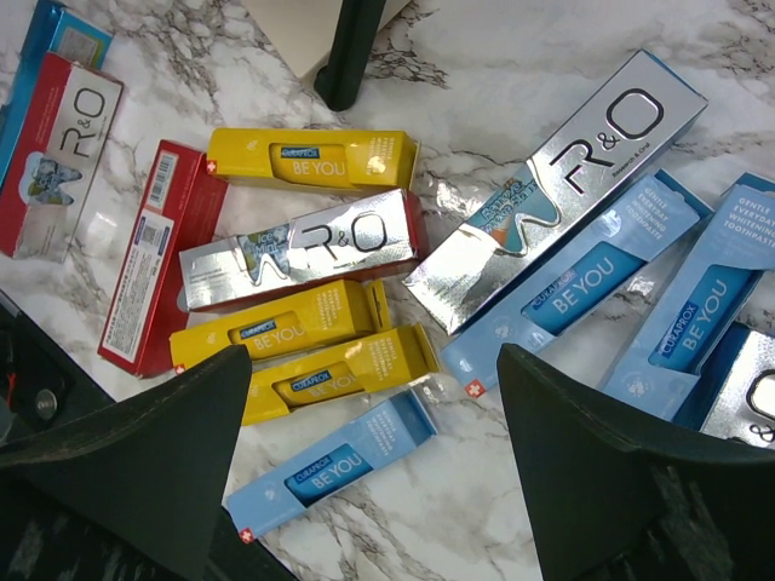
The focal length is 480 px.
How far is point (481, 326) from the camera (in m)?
0.287
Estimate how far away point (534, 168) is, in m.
0.272
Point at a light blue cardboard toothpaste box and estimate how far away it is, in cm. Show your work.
Location: (652, 214)
Edges: (455, 376), (683, 189)
Size in the image = sqrt((683 - 455)^2 + (376 - 189)^2) = 295 px
Real size ≈ 16.5 cm
Depth = focal length * real size / size in the image = 480 * 16.5 / 295 = 26.8 cm
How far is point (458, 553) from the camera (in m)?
0.323
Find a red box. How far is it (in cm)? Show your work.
Location: (182, 205)
Edges: (131, 372), (197, 152)
Size in the image = sqrt((197 - 131)^2 + (372 - 152)^2) = 230 px
Real size ≈ 18.3 cm
Depth = focal length * real size / size in the image = 480 * 18.3 / 230 = 38.2 cm
